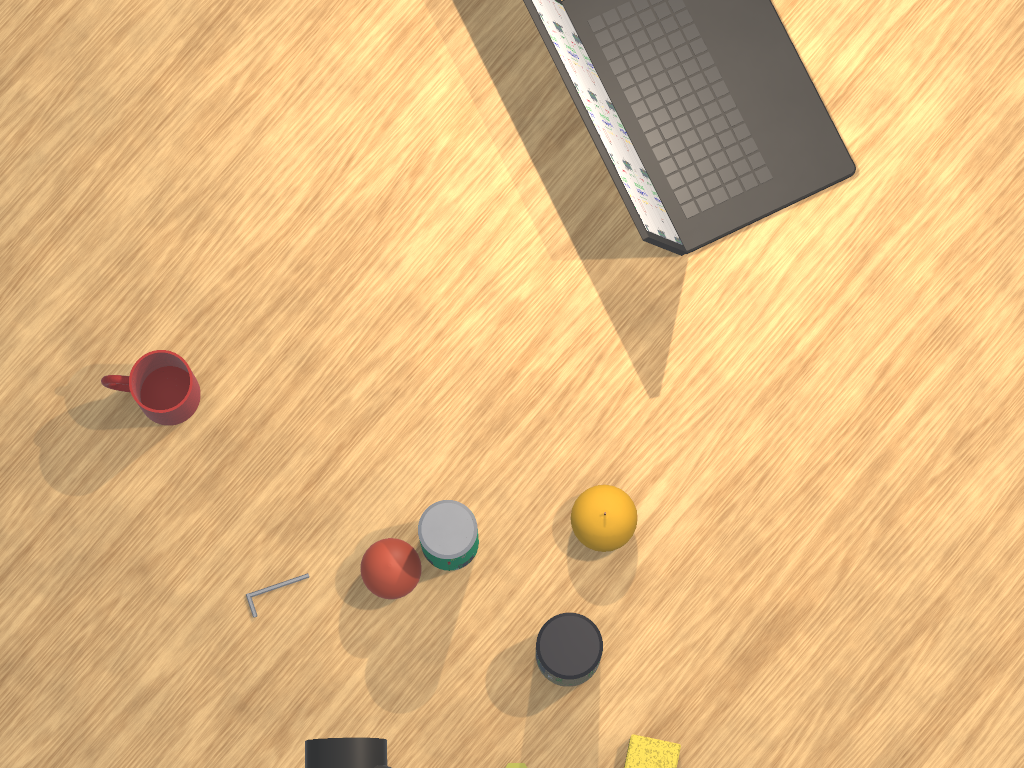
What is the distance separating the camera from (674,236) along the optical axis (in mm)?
3662

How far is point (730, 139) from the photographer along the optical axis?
3717 mm

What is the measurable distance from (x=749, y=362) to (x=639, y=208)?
26.5 cm

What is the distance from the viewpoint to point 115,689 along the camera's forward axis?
3.623 m

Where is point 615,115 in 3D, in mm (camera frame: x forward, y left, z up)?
(3698, -120, 310)

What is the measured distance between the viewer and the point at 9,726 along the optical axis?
361.6 centimetres

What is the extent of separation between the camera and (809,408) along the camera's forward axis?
367.6 centimetres

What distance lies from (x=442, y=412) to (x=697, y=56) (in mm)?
513

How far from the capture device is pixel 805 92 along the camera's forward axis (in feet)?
12.231

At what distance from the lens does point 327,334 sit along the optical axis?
369.2 cm

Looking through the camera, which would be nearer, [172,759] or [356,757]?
[356,757]

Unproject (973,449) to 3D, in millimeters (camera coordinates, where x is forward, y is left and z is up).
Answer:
(3668, -529, -75)

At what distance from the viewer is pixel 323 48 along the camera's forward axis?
375.1 centimetres

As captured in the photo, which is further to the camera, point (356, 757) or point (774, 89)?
point (774, 89)

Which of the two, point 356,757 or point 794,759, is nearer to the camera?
point 356,757

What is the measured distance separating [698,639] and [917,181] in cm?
59.3

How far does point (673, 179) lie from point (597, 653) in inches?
22.59

